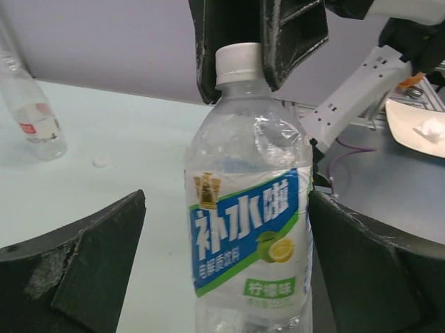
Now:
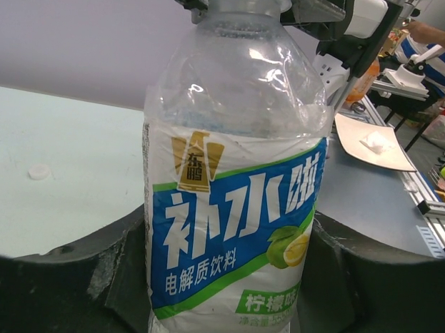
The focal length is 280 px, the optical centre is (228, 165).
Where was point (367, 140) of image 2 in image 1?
[422, 128]
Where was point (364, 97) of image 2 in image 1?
[423, 79]
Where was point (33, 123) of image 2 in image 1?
[96, 117]
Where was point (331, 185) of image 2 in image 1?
[378, 175]
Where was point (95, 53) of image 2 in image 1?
[147, 51]
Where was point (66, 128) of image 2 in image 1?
[123, 121]
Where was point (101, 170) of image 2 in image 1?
[153, 159]
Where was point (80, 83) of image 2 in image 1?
[134, 78]
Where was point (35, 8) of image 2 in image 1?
[96, 14]
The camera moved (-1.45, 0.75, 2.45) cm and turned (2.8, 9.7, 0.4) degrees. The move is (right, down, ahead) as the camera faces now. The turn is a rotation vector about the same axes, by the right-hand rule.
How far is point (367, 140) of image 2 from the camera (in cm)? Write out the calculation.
Same point in image 1: (422, 128)
Lens distortion: small
Corrected for the turn = (422, 128) rotated by (-2.8, -9.7, -0.4) degrees = (358, 144)
Parallax in x = 358 - 367 = -9 px, too small to triangulate
Estimated depth ≈ 85.4 cm
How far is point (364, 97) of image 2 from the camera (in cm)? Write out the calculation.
Same point in image 1: (423, 79)
Lens distortion: small
Corrected for the turn = (423, 79) rotated by (-2.8, -9.7, -0.4) degrees = (357, 100)
Parallax in x = 357 - 364 = -7 px, too small to triangulate
Estimated depth ≈ 113.7 cm
